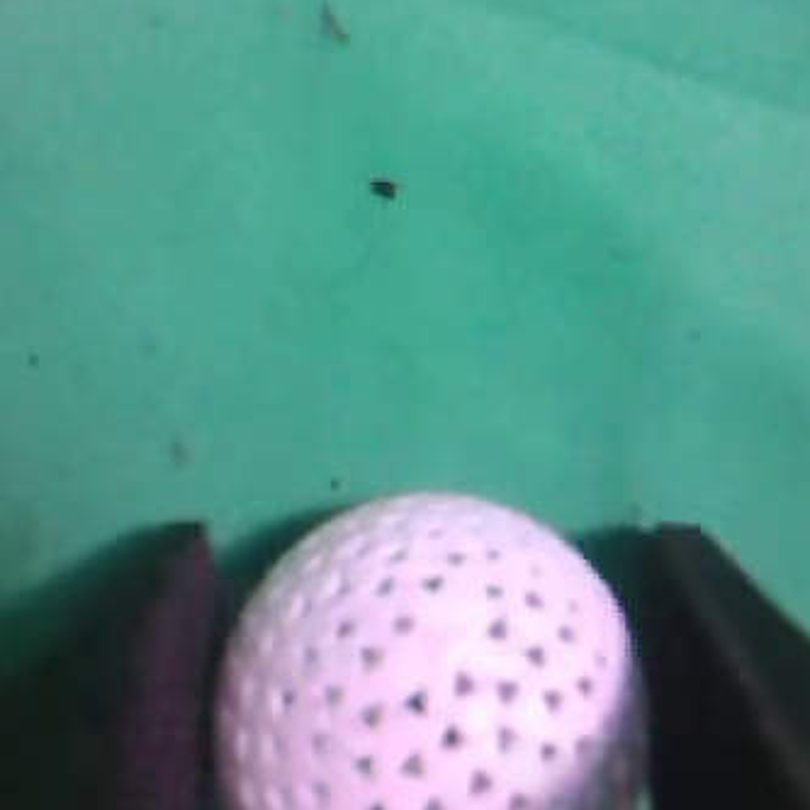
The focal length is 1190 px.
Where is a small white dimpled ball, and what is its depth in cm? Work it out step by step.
Location: (431, 694)
Edge pixels: (220, 692), (640, 692)
Span in pixels = 640 - 220 = 420 px
Real span ~ 3.8 cm
Depth = focal length * real span / span in pixels = 1190 * 3.8 / 420 = 10.8 cm
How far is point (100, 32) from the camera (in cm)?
12.7
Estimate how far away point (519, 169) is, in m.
0.128
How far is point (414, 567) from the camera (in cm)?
10.5
